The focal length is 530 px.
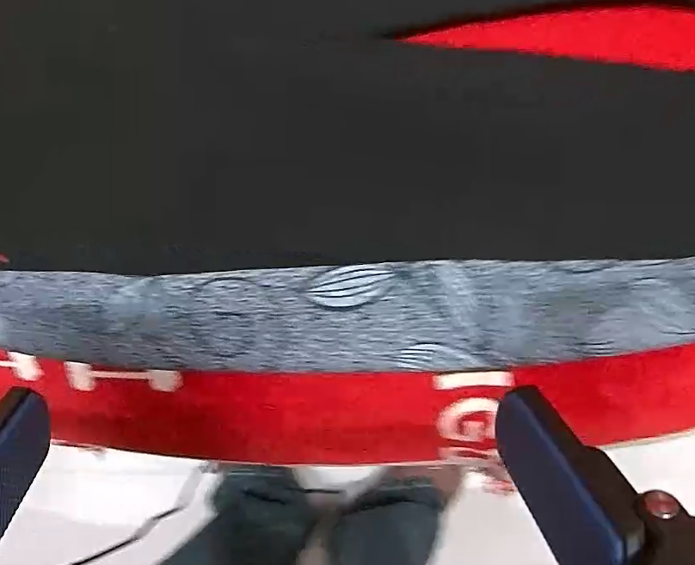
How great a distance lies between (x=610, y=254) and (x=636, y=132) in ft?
0.235

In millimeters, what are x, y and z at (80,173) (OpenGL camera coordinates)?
(-155, 63, -275)

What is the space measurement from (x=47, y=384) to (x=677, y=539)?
0.358 m

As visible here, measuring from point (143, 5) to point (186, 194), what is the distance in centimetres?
13.7

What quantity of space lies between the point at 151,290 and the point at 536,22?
0.272 meters

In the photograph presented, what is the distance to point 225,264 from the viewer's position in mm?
267

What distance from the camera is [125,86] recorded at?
0.277m

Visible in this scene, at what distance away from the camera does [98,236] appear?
273 millimetres

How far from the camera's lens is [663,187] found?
0.840 ft

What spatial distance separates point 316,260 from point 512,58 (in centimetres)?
15.5

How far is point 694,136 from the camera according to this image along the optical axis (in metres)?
0.256

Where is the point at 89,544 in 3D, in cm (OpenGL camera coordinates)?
(-45.3, -49.8, -80.3)

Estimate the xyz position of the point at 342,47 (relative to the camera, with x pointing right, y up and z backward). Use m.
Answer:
(0.000, 0.128, -0.270)

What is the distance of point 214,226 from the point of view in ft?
0.877

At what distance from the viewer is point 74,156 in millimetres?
276

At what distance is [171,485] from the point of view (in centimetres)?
79.5

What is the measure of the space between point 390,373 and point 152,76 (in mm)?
218

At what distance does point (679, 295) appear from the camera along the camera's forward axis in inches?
10.13
